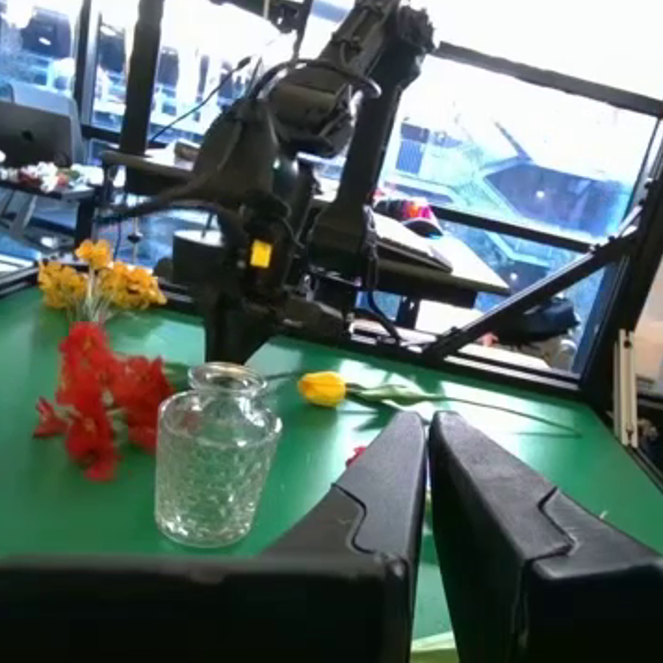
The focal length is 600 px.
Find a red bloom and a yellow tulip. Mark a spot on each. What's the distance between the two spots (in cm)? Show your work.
Red bloom: pixel (54, 424), depth ≈ 44.8 cm
Yellow tulip: pixel (322, 385), depth ≈ 58.8 cm
Gap across the image ≈ 19.0 cm
Depth gap = 58.8 - 44.8 = 14.0 cm
Distance = √(gap across the image² + depth gap²) = √(19.0² + 14.0²) = 23.6 cm
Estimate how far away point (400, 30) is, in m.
0.629
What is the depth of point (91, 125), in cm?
320.1
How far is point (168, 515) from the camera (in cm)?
35.6
